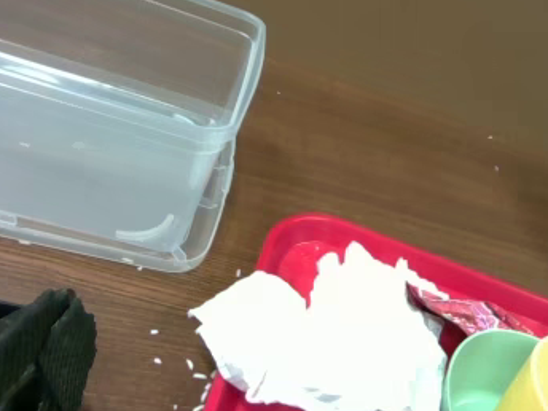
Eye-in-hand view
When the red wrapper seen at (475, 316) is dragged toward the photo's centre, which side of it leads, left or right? left
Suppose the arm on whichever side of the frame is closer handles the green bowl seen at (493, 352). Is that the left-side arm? no
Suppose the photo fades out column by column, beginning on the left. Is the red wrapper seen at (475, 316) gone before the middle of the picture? no
